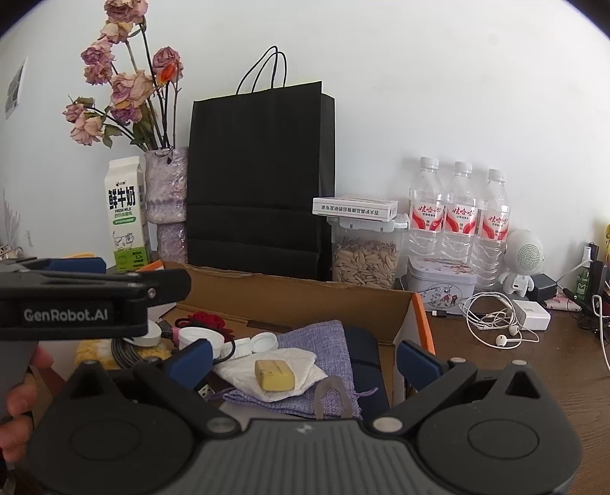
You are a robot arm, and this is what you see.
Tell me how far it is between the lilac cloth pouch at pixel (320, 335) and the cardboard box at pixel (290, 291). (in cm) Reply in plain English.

The Euclidean distance from the lilac cloth pouch at pixel (320, 335) to the cardboard box at pixel (290, 291) measures 6.9 cm.

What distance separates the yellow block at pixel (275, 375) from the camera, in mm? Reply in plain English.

The yellow block at pixel (275, 375) sits 170 mm from the camera.

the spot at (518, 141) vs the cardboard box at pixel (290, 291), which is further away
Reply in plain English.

For the spot at (518, 141) versus the cardboard box at pixel (290, 291), the deeper object is the spot at (518, 141).

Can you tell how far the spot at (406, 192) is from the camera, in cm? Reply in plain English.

Measured from the camera, the spot at (406, 192) is 47.5 cm away.

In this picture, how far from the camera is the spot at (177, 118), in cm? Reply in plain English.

The spot at (177, 118) sits 53.6 cm from the camera.

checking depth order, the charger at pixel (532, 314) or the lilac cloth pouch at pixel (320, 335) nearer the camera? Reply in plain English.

Out of the charger at pixel (532, 314) and the lilac cloth pouch at pixel (320, 335), closest to the camera is the lilac cloth pouch.

